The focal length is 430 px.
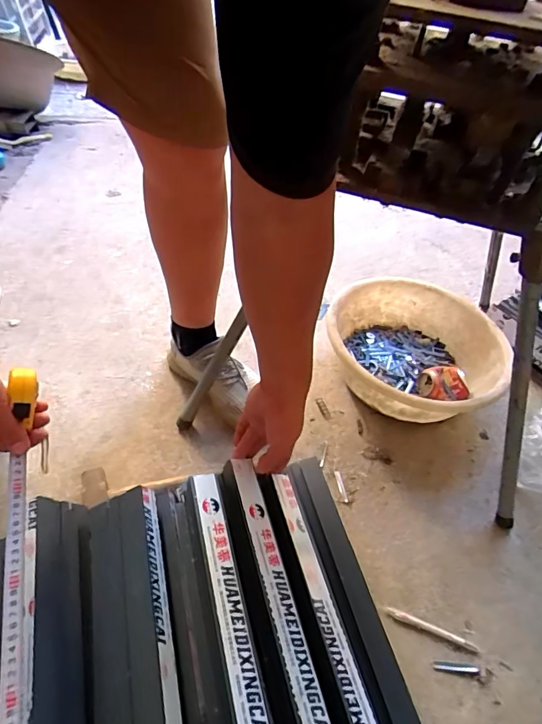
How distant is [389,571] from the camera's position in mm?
702

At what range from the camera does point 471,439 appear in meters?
0.89

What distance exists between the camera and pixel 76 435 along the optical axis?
0.79 meters

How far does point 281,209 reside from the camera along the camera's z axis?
39.9cm

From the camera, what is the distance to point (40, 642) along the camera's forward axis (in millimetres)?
503

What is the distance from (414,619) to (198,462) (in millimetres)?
428

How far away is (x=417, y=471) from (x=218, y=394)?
1.341ft

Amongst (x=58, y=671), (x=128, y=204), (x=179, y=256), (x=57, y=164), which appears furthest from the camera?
(x=57, y=164)

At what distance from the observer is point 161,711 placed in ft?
1.54

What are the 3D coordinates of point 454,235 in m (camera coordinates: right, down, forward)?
(0.614, -0.423, 1.453)

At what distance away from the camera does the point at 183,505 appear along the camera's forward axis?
2.098 feet

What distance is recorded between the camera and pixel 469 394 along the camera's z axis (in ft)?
3.04

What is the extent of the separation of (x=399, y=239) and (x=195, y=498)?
1.11m

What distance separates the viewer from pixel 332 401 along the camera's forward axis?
3.040 ft

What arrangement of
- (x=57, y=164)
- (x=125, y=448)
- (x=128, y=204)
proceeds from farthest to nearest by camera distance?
(x=57, y=164), (x=128, y=204), (x=125, y=448)

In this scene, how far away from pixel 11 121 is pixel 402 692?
200.9 cm

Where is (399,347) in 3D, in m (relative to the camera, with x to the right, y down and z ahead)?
(0.300, -0.034, 1.014)

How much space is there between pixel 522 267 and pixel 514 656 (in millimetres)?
563

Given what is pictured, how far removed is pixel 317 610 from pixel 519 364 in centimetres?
46.4

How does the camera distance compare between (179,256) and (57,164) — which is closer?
(179,256)

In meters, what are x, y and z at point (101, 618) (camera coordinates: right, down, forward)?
(-0.214, 0.323, 0.549)

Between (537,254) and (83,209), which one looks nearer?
(537,254)

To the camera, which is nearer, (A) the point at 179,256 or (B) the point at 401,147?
(B) the point at 401,147
